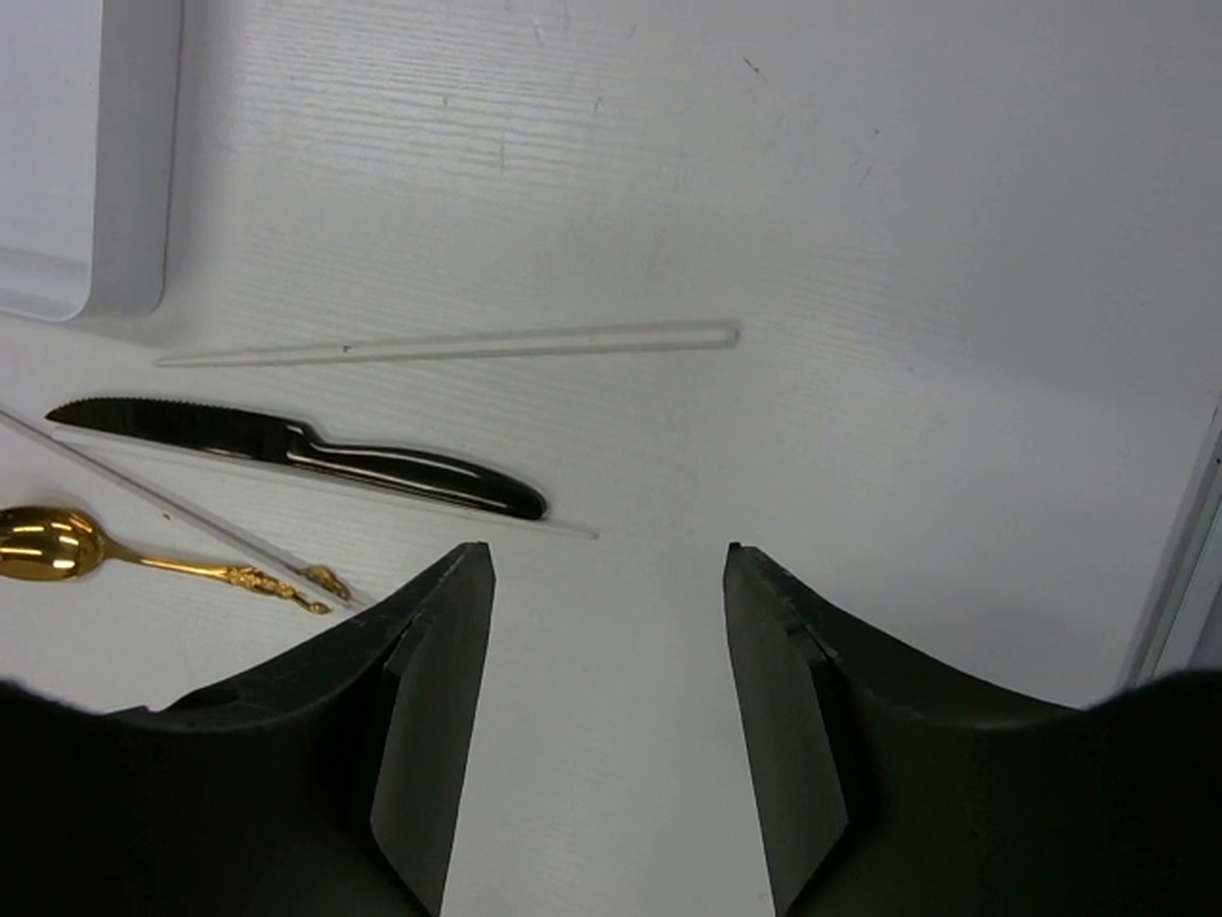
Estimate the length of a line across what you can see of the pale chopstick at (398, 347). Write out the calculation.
Actual span ≈ 23.2 cm
Opposite edges: (159, 357), (739, 334)
Span in pixels = √((739 − 159)² + (357 − 334)²) = 580 px
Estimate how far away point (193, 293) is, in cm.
29.6
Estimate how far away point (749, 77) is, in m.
0.253
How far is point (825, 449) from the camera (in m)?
0.272
